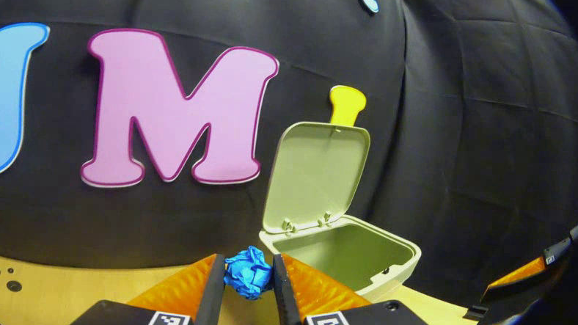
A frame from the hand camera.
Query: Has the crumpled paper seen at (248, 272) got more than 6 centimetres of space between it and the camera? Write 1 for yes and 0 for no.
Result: 1
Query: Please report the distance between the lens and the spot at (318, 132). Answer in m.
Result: 0.337 metres
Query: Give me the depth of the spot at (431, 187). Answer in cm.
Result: 77.8 centimetres
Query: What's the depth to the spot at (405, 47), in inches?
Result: 30.7 inches
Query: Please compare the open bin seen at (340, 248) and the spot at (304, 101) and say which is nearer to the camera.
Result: the open bin seen at (340, 248)
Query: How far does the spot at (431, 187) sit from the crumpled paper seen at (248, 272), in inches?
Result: 34.2 inches
